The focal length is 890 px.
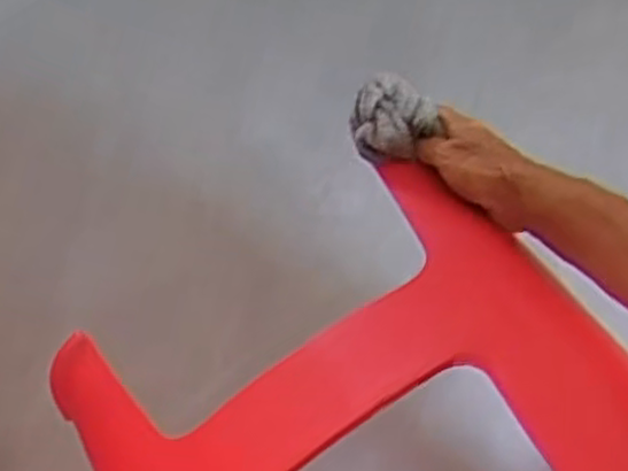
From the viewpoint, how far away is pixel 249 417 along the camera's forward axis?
0.519 meters

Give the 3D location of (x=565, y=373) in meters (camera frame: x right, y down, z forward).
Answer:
(0.140, 0.077, 0.491)

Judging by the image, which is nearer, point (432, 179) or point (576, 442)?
point (576, 442)

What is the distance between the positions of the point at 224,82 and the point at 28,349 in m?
0.439

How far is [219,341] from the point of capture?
3.400 ft

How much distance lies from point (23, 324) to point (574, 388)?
28.32 inches

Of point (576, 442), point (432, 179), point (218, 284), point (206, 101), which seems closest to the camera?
point (576, 442)

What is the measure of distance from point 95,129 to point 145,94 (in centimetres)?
11.0

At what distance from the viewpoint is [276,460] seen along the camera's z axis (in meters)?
0.495

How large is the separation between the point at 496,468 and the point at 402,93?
0.452m

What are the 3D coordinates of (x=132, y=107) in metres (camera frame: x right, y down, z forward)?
(-0.255, -0.180, 1.254)

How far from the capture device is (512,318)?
51.3 centimetres

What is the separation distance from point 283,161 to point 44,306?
431 millimetres

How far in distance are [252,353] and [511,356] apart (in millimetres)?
588

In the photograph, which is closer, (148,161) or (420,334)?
(420,334)

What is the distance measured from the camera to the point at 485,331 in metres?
0.506

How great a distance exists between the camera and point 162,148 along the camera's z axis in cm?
124.5

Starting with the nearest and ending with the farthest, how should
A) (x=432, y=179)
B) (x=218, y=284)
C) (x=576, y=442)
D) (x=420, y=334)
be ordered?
(x=576, y=442), (x=420, y=334), (x=432, y=179), (x=218, y=284)

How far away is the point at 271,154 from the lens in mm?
1292

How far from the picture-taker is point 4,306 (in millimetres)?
1026

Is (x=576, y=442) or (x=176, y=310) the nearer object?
(x=576, y=442)

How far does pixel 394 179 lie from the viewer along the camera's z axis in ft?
2.093

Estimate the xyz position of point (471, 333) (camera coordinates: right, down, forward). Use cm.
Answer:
(9.0, 5.6, 50.7)
